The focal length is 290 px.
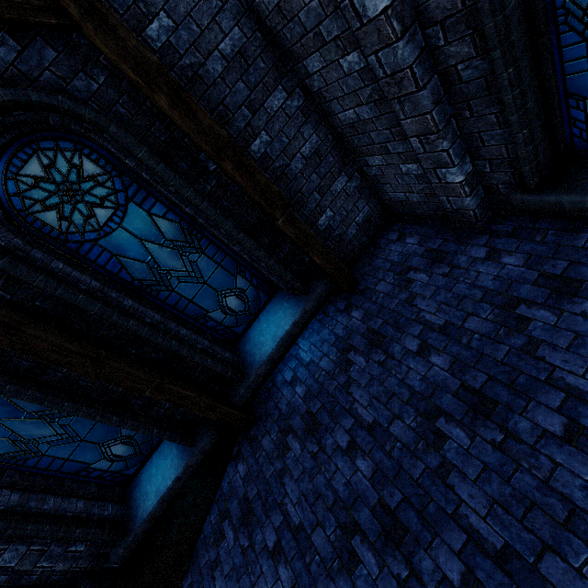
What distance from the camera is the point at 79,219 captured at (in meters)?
3.60

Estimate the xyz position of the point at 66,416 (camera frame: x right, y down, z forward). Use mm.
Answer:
(-3272, 1765, 4230)

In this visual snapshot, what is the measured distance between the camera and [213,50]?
338 cm

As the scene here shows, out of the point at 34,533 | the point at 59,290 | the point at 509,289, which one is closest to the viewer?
the point at 59,290

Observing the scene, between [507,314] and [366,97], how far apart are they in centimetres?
295

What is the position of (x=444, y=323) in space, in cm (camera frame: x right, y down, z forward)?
(187, 37, 366)

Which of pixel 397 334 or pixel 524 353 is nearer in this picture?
pixel 524 353

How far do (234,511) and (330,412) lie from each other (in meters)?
2.01

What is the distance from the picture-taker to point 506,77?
2.43 metres

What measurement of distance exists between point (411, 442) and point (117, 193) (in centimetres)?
455

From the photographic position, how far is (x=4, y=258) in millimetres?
2896

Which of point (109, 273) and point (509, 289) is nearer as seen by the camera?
point (509, 289)

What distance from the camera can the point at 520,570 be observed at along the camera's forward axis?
7.32 feet

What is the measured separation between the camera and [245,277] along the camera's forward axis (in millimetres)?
4871

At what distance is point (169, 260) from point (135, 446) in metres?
3.19

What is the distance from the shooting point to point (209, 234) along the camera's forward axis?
14.4 ft

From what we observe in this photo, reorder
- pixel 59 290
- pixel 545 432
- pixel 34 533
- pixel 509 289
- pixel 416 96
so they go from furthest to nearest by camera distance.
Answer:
pixel 34 533
pixel 509 289
pixel 59 290
pixel 416 96
pixel 545 432

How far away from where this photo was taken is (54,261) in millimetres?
3314

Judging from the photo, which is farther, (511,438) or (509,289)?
(509,289)

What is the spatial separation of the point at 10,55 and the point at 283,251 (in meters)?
3.43

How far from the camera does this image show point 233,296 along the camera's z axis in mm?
4879

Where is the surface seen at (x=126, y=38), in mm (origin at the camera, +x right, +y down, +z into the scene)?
(-1533, -2339, 2688)

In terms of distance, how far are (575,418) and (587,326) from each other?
0.87 metres
